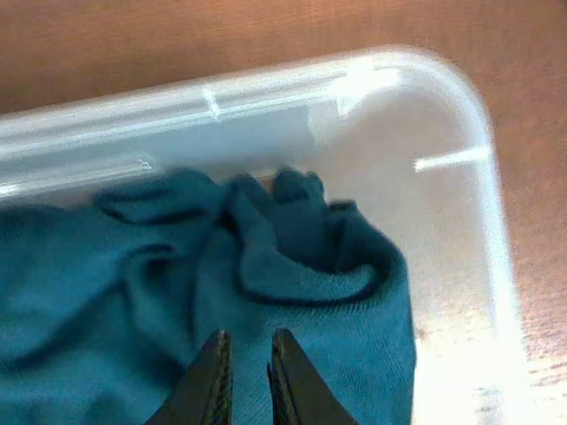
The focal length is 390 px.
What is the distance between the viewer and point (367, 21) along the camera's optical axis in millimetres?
242

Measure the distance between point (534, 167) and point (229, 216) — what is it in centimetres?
20.2

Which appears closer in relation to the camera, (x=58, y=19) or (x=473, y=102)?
(x=58, y=19)

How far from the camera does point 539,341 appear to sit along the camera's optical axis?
260mm

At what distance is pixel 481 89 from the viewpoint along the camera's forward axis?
0.827 feet

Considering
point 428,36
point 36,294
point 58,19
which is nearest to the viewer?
point 36,294

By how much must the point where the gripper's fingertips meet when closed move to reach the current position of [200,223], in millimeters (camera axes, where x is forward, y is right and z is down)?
(97, -34, -28)

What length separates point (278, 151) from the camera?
23.4 centimetres

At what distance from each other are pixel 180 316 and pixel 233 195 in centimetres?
6.5

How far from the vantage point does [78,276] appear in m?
0.174

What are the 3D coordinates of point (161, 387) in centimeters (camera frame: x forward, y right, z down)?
(17.4, -5.7, 8.2)

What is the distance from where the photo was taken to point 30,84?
21.6 cm

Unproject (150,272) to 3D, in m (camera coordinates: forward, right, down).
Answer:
(0.184, -0.066, 0.029)

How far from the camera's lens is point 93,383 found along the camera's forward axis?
0.170 m

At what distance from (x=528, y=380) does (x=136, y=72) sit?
31.6cm

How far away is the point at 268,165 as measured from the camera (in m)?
0.236

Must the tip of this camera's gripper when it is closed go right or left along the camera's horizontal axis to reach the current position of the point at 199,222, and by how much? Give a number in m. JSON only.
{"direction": "left", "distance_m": 0.035}

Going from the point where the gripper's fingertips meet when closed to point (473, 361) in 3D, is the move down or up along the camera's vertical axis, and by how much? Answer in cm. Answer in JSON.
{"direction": "down", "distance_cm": 6.2}

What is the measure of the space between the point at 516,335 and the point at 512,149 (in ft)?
0.396

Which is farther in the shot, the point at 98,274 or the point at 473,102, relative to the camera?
the point at 473,102

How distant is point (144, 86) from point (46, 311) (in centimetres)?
13.6

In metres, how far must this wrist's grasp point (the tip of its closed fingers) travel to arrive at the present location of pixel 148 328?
0.101

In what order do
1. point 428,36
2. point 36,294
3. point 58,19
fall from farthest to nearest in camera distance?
point 428,36 → point 58,19 → point 36,294

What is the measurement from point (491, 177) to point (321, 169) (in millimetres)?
111

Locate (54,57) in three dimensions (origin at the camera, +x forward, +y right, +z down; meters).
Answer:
(0.217, -0.136, -0.093)

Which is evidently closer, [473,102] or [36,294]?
[36,294]

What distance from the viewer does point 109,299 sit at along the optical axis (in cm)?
18.1
